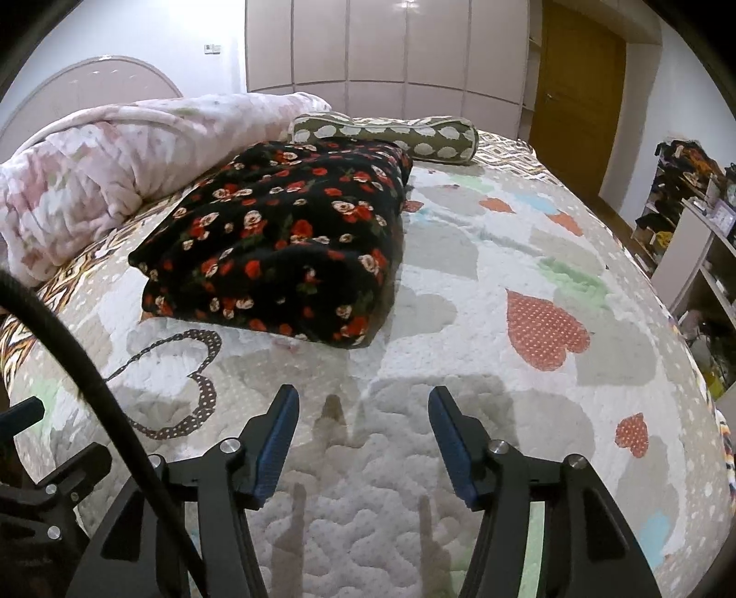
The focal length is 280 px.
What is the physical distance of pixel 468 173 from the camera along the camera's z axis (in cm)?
51.4

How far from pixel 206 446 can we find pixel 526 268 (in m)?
0.34

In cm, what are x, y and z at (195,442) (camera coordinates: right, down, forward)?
(-10.6, 7.9, 14.2)

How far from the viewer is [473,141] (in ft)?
1.65

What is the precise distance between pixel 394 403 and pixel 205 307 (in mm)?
161

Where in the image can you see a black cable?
[92, 382]

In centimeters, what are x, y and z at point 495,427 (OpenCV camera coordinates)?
(8.3, 7.1, 15.6)

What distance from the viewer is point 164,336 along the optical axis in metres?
0.21

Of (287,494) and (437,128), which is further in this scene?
(437,128)

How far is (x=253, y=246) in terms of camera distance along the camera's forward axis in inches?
7.19

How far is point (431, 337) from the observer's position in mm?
207

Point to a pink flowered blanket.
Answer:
[115,156]

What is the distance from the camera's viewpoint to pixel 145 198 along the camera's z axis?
45.4cm

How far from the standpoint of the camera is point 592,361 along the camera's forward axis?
7.32 inches

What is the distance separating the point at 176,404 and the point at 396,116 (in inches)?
87.07

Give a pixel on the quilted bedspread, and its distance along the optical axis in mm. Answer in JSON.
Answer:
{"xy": [506, 368], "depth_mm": 187}

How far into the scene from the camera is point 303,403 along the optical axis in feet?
0.55

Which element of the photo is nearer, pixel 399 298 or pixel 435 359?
pixel 435 359

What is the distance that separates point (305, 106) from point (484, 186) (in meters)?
0.81

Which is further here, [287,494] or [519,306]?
[519,306]
